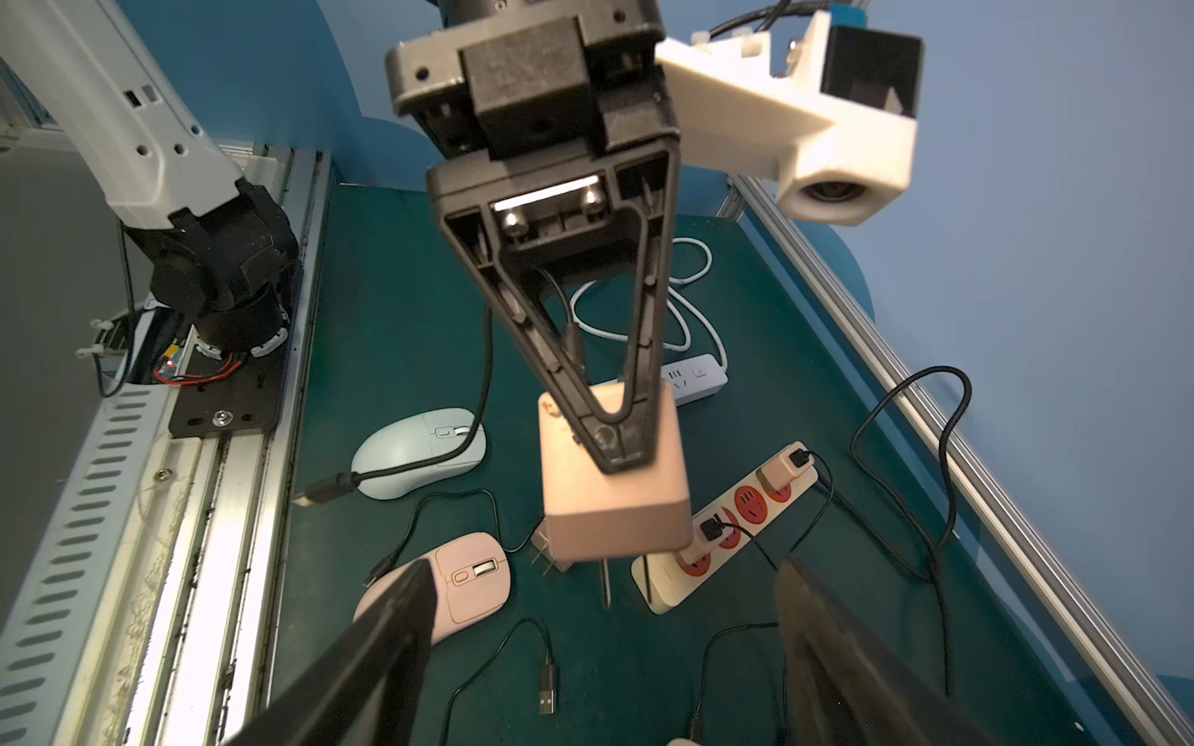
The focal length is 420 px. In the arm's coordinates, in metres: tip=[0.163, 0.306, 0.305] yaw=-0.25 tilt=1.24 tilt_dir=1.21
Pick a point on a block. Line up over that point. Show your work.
Block: at (614, 505)
Where the gripper would land: (471, 721)
Error right in the picture ≈ 0.005 m
Error up in the picture ≈ 0.021 m
Picture right, in the arm's axes = (cos(yaw), sin(yaw)) = (cos(-0.25), sin(-0.25)) = (0.969, -0.247)
Picture up, in the arm's axes = (-sin(yaw), cos(yaw)) = (0.247, 0.969)
Move = error right × picture right + error up × picture up = 0.005 × (0.969, -0.247) + 0.021 × (0.247, 0.969) = (0.010, 0.019) m
Target = tip + move = (0.163, 0.306) + (0.010, 0.019) = (0.173, 0.325) m
Length of the move = √(0.010² + 0.019²) = 0.021 m
Lined up to begin with (within 0.02 m)? 0.021 ≥ 0.02, so no
